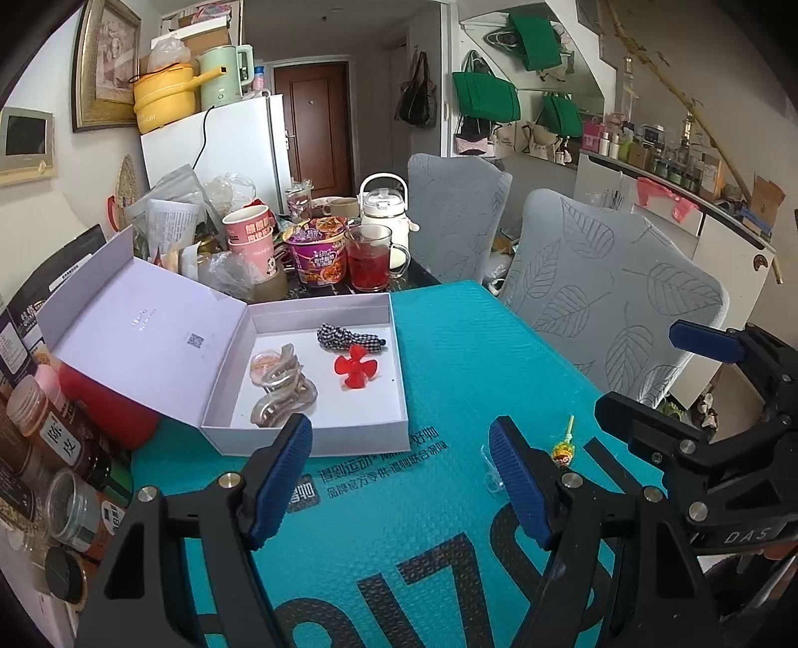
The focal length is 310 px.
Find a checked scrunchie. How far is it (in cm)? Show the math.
Pixel: (349, 338)
Edges: (316, 334), (384, 348)
Size in the image = √((384 − 316)² + (348 − 334)²) = 69 px
Real size ≈ 9.6 cm
Distance from the camera = focal length × real size / size in the image = 310 × 9.6 / 69 = 43.1 cm
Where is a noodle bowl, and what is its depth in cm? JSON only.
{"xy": [319, 257], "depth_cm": 53.7}
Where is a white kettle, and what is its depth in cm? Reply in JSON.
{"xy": [384, 210], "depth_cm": 54.3}
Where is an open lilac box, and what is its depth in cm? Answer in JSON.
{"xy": [349, 439], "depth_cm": 28.7}
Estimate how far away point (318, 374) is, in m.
0.393
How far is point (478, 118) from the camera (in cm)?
152.9
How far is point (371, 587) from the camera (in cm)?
20.0
